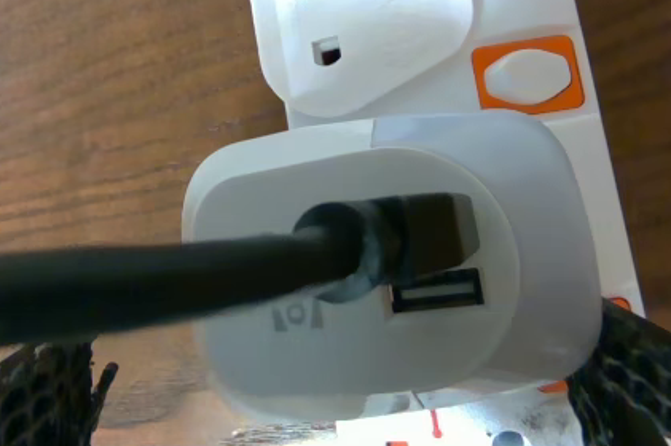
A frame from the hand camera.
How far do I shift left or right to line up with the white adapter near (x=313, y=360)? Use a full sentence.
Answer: In the left-right direction, the white adapter near (x=313, y=360) is displaced from the claw by 2 millimeters right.
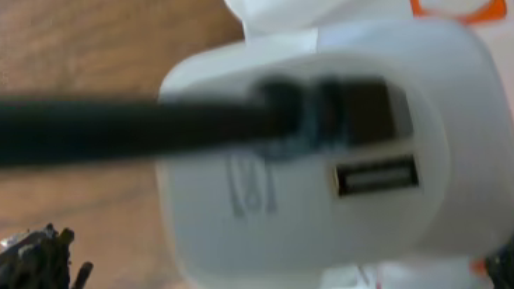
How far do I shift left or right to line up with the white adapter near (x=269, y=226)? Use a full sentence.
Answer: In the left-right direction, the white adapter near (x=269, y=226) is displaced from the claw by 2 millimeters right.
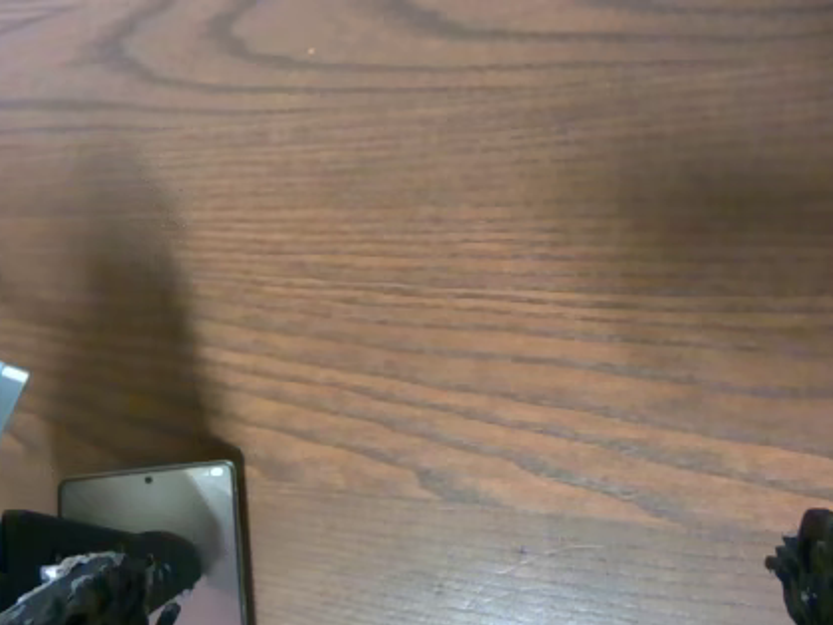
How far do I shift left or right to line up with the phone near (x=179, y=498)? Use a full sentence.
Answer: In the left-right direction, the phone near (x=179, y=498) is displaced from the claw by 127 millimeters left.
